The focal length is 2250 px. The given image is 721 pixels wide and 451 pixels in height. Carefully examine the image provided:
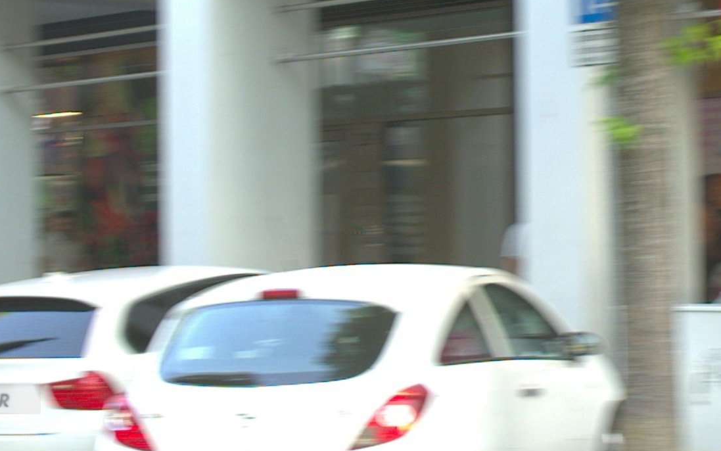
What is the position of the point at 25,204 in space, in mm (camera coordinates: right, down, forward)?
(-3070, -192, 20794)

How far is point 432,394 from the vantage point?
31.6ft

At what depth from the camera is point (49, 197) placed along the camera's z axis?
20.9 m

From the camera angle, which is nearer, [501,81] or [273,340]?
[273,340]

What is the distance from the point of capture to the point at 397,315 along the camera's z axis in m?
9.78

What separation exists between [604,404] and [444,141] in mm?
12312

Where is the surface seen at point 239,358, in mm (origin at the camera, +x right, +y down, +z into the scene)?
(-579, 635, 10814)

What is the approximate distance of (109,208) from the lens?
25159 millimetres

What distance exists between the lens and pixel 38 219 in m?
20.9

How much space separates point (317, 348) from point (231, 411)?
0.70 meters

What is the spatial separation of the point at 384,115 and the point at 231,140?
6.23 m

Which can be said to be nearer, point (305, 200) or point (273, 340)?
point (273, 340)

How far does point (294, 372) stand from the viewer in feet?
32.2

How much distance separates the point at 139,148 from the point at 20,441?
12360 millimetres

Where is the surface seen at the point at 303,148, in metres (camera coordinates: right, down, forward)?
(-0.44, -0.59, 17.68)

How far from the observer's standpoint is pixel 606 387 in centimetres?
1183

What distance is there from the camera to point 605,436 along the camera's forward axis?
11596 mm

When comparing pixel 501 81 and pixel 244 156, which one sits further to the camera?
pixel 501 81

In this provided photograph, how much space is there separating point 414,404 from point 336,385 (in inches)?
14.2

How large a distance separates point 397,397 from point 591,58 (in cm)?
502

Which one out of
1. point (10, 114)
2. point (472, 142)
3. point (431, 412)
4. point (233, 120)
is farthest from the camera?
point (472, 142)

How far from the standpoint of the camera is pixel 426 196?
23742 millimetres

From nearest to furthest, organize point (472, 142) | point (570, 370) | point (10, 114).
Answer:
point (570, 370) → point (10, 114) → point (472, 142)
